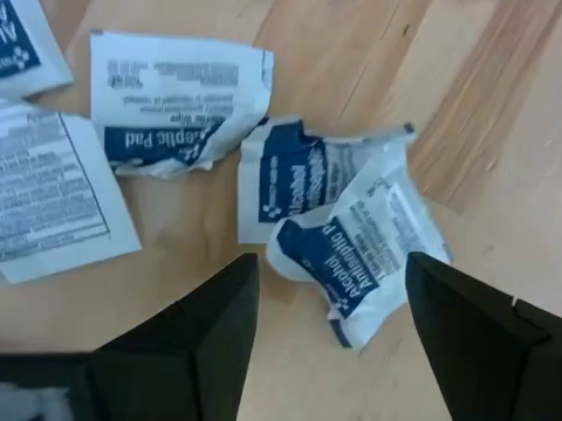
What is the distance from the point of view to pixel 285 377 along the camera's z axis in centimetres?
12.0

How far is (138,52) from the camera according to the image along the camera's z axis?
108 millimetres

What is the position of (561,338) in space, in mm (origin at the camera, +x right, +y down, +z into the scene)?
(48, 22, 61)

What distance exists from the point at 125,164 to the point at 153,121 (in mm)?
14

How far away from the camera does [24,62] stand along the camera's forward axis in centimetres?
10.2

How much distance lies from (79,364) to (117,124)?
3.28 inches

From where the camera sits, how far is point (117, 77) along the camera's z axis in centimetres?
10.7

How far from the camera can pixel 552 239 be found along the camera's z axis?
126 millimetres

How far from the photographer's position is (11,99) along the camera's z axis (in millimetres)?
97

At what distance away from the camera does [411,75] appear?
0.387 feet

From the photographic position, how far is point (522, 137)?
0.403ft

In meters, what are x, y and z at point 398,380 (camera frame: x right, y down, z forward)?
(0.039, 0.057, 0.125)

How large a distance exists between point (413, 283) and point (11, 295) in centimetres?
11.1

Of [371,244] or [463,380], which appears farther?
[371,244]

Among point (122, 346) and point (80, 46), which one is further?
point (80, 46)

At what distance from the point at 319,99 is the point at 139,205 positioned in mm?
60

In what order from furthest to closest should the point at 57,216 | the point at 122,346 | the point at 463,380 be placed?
the point at 57,216 → the point at 463,380 → the point at 122,346

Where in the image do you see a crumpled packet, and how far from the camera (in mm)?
[361, 253], 111 mm
